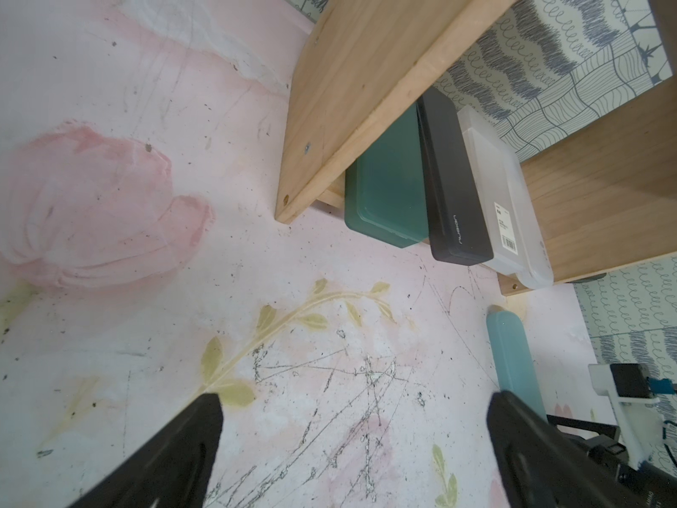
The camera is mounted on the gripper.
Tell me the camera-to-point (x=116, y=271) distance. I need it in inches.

about 7.4 inches

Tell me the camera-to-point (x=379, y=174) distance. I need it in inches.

about 8.6 inches

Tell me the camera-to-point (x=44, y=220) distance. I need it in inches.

about 6.9 inches

